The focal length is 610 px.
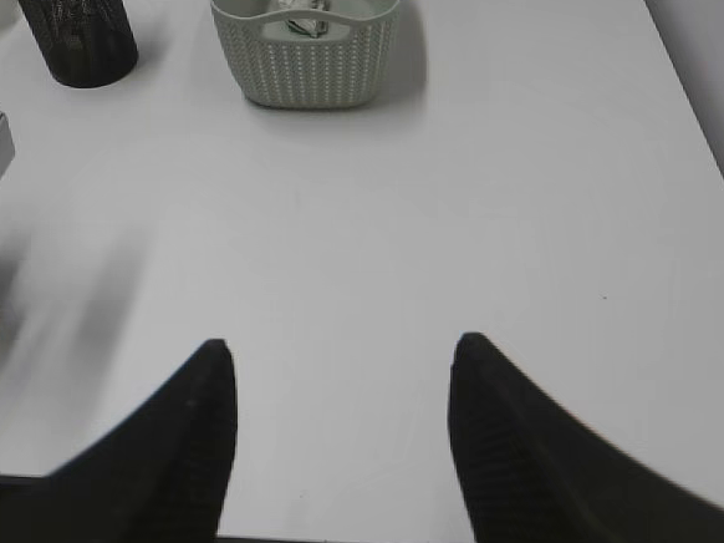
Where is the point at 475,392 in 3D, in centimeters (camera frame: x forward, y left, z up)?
(10.3, -1.9, -2.0)

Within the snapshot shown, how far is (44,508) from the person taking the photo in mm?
67

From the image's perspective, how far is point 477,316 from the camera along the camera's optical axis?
1.288 feet

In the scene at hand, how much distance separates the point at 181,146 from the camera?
1.575 ft

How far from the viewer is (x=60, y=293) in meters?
0.397

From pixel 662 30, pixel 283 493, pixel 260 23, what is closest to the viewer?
pixel 283 493

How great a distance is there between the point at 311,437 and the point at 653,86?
416 millimetres

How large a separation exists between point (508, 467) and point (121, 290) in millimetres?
359

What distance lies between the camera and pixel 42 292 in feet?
1.305

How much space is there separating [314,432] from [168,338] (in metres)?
0.111

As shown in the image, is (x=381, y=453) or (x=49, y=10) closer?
(x=381, y=453)

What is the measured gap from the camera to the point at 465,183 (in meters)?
0.460

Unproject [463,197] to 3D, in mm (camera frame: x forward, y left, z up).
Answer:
(452, -75, 55)

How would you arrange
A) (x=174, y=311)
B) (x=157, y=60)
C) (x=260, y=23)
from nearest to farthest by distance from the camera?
(x=174, y=311) → (x=260, y=23) → (x=157, y=60)

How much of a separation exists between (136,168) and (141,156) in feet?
0.045

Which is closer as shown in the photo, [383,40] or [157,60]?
[383,40]

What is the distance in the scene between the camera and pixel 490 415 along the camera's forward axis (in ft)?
0.314

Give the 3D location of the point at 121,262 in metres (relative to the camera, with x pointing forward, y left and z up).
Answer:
(0.413, 0.163, 0.006)

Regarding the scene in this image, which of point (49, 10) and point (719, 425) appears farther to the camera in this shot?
point (49, 10)

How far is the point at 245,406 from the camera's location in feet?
1.166

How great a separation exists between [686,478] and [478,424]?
0.963 ft

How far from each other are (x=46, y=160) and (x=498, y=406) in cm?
47.2

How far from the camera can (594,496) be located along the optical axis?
0.070 m
